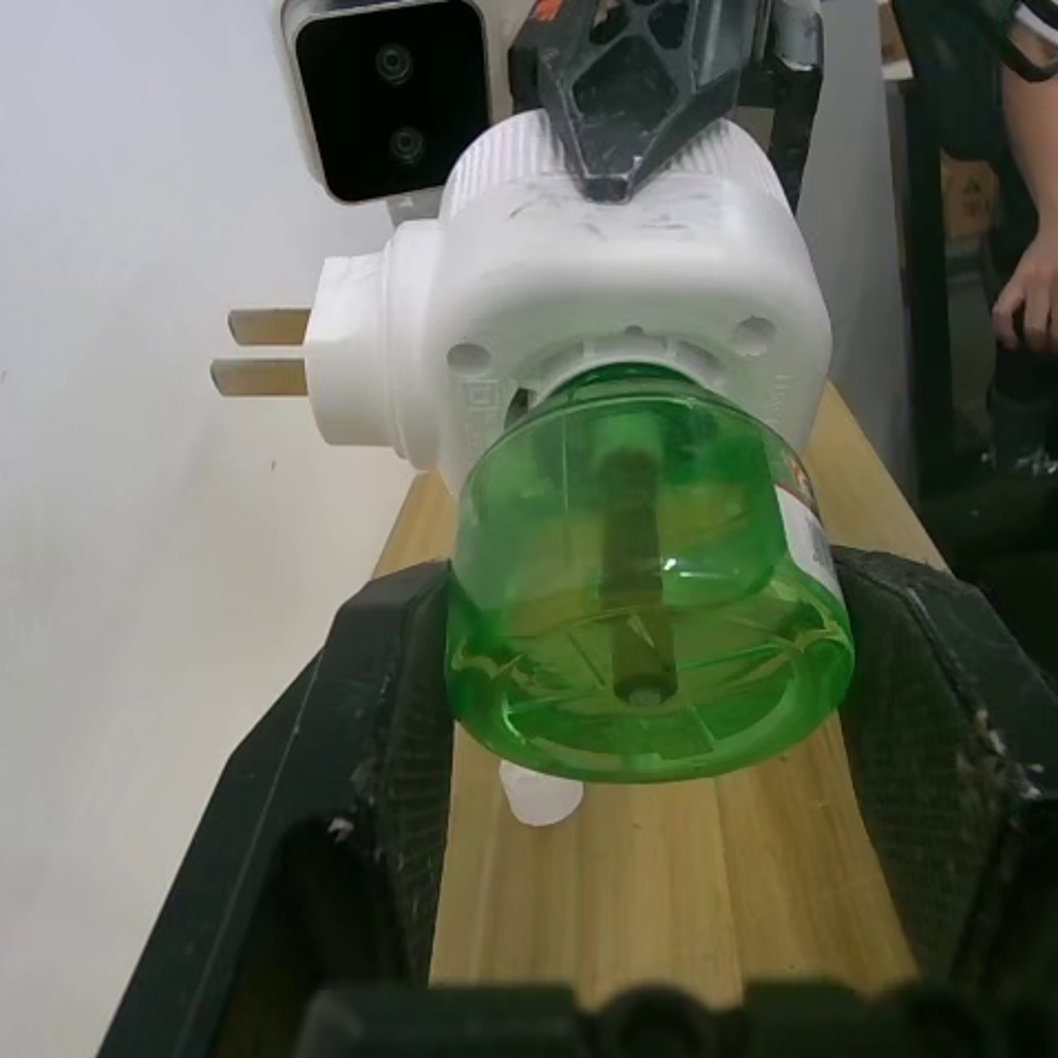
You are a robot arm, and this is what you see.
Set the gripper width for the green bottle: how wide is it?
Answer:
Around 3.9 cm.
